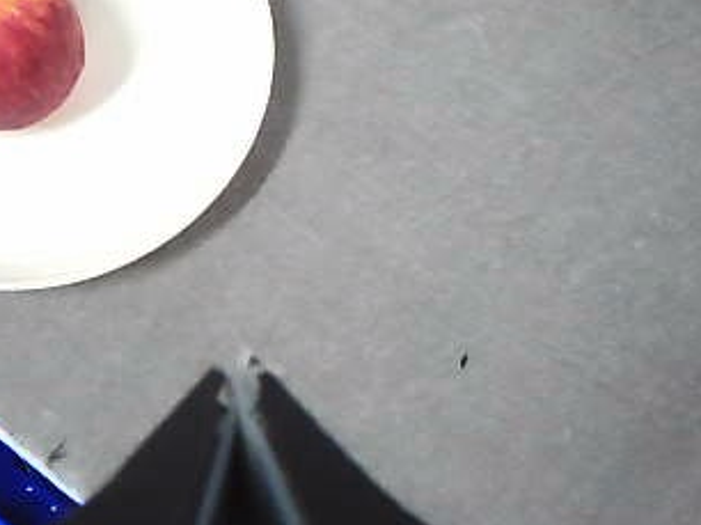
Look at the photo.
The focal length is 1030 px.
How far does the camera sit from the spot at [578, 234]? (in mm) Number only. 437
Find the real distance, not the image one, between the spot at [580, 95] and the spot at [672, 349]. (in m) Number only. 0.11
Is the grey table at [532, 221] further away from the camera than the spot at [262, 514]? Yes.
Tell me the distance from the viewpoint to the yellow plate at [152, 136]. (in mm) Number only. 421
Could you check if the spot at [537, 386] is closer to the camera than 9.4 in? No.
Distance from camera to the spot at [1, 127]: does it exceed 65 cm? No.
